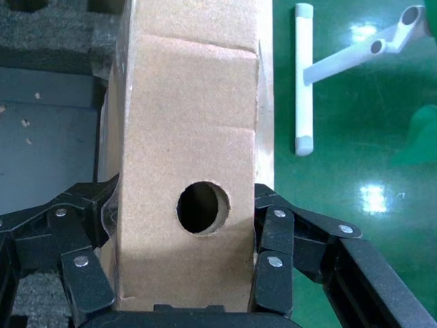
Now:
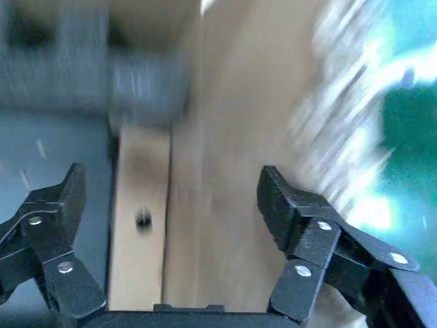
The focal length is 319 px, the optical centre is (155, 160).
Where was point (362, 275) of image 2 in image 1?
on the gripper
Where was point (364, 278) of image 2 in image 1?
on the gripper
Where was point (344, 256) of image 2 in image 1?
on the gripper
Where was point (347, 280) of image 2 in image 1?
on the gripper
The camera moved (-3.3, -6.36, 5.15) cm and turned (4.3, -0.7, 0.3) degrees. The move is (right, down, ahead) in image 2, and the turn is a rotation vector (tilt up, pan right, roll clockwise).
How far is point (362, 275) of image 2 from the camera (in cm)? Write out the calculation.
In image 1: it moves with the camera, so can't triangulate
Depth: about 9.8 cm
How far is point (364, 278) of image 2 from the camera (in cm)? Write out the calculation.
In image 1: it moves with the camera, so can't triangulate
Depth: about 9.8 cm
